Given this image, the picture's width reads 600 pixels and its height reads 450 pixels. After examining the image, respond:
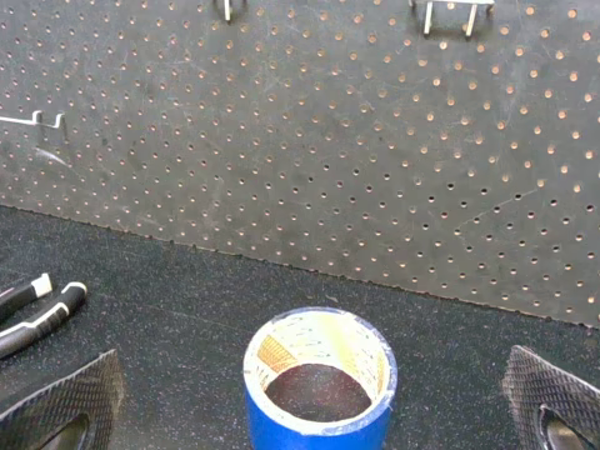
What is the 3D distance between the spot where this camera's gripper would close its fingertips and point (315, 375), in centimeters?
20.4

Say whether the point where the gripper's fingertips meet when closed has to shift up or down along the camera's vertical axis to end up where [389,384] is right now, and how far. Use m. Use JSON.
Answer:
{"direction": "down", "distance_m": 0.058}

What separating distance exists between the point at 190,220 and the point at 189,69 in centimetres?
14.3

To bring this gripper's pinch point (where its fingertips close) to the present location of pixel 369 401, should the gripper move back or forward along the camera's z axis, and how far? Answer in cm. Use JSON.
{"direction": "forward", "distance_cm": 17.1}

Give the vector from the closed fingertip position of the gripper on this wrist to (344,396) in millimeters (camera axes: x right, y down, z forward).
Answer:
(26, 84, 174)

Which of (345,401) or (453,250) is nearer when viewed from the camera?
(345,401)

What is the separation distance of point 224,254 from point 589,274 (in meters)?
0.322

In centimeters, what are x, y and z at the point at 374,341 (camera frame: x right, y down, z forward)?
(4.7, 7.4, 25.6)

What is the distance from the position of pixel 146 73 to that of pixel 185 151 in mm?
75

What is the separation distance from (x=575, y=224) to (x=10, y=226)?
539 millimetres

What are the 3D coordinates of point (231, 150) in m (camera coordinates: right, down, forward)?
(-0.061, -0.067, 0.370)

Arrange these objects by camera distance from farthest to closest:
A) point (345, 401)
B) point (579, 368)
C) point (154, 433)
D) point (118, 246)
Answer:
1. point (118, 246)
2. point (579, 368)
3. point (345, 401)
4. point (154, 433)

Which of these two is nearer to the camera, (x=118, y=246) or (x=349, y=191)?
(x=349, y=191)

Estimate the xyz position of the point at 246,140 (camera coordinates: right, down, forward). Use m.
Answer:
(-0.046, -0.074, 0.362)

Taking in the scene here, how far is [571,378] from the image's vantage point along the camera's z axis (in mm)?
79

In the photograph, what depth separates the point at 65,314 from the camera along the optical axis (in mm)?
325

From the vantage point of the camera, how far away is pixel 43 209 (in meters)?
0.469

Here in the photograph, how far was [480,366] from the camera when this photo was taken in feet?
0.970

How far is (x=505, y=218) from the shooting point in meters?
0.318

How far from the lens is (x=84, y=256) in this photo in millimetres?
403

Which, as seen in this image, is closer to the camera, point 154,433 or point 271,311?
point 154,433

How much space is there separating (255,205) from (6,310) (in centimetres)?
21.5

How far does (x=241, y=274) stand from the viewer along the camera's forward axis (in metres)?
0.387

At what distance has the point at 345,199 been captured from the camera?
354 millimetres

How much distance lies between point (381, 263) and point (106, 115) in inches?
11.58

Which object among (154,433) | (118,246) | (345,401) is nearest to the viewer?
(154,433)

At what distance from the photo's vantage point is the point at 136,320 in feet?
1.084
